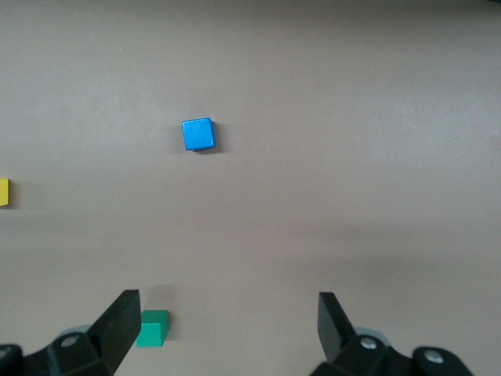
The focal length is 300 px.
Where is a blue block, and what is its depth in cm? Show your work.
Location: (199, 132)
Edges: (196, 119), (201, 149)
Size in the image = √((201 - 196)² + (149 - 119)²) = 30 px
Actual size ≈ 5.2 cm
Distance from the camera = focal length · actual size / size in the image = 300 · 5.2 / 30 = 52.0 cm
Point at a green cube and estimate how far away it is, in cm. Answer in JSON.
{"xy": [153, 332], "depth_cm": 55.8}
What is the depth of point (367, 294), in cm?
60.7
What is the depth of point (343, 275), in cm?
60.2
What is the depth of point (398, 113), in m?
0.569
